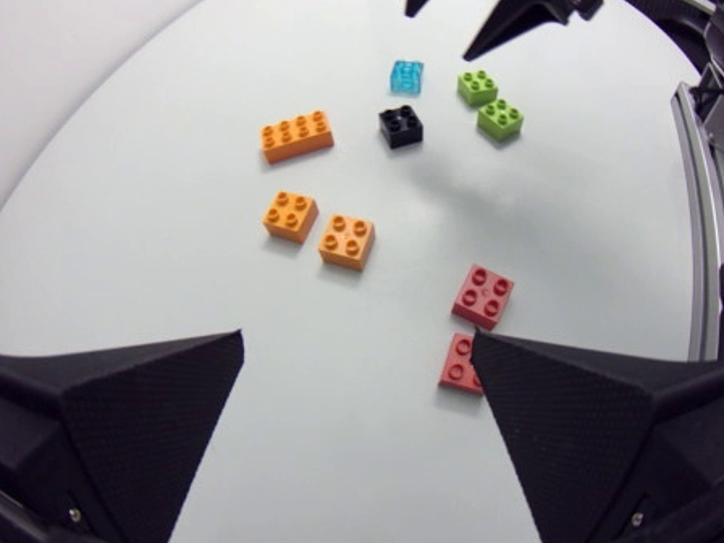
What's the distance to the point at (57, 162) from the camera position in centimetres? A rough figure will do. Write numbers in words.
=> thirty-nine centimetres
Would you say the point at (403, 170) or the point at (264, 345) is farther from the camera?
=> the point at (403, 170)
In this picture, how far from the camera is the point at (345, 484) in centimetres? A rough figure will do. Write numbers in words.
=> twenty centimetres
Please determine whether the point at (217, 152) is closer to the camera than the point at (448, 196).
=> no
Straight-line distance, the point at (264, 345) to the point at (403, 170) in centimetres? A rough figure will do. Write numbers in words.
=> eighteen centimetres
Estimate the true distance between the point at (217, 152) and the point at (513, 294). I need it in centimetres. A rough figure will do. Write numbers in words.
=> thirty centimetres
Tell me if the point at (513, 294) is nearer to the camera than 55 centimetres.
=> yes
